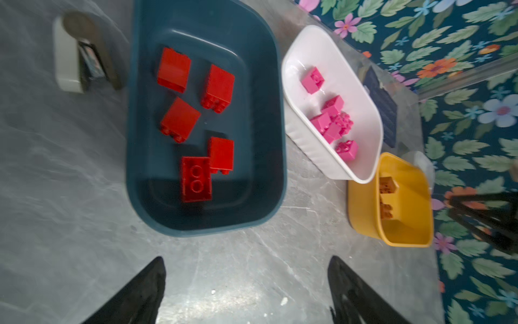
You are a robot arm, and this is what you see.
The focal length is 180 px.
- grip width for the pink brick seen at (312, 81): 4.2 centimetres
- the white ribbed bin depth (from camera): 32.6 centimetres
